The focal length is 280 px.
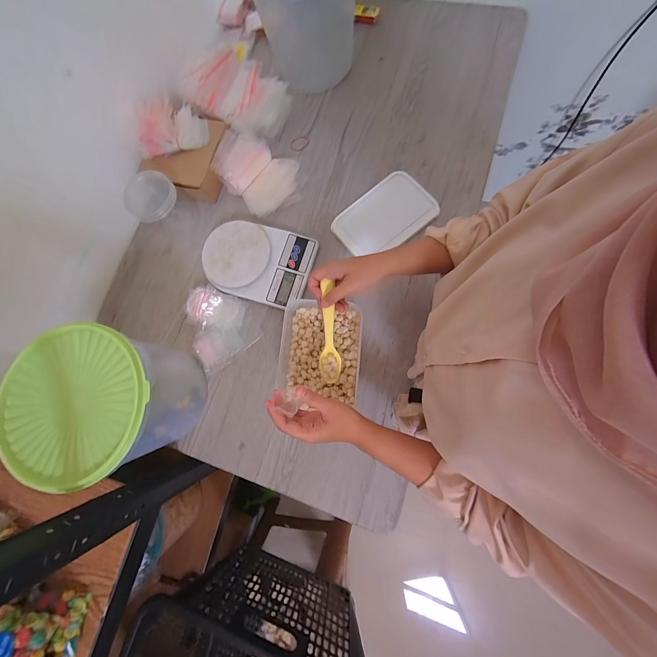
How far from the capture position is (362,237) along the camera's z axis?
53.9 cm

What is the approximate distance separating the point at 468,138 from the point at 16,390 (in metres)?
0.882

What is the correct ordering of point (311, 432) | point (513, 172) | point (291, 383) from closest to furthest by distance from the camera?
point (311, 432) < point (291, 383) < point (513, 172)

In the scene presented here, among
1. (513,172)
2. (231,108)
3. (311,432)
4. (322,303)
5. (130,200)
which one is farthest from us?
(513,172)

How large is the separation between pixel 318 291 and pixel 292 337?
0.113 metres

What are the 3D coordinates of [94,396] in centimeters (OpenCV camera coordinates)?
(-31.0, 9.0, 37.1)

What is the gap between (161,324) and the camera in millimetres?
580

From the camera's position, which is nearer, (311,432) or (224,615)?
(311,432)

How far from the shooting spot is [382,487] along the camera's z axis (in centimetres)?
45.4

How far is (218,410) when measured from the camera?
522 millimetres

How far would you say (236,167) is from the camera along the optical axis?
0.569 m

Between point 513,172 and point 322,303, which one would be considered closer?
point 322,303

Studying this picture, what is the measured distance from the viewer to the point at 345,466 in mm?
467

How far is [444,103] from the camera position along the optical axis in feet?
1.928

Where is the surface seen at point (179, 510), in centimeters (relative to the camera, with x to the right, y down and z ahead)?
(-36.0, 44.1, 67.7)

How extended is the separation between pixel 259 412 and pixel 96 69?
65.4 centimetres

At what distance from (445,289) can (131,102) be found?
65.0 centimetres

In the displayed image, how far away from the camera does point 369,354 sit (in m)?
0.520

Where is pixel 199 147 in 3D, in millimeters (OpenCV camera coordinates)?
(-264, -372, 575)

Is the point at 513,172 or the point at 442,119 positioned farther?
the point at 513,172

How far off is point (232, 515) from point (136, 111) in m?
1.267

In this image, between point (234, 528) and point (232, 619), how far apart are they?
0.686 m

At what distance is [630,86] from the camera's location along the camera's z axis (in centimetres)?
69.6
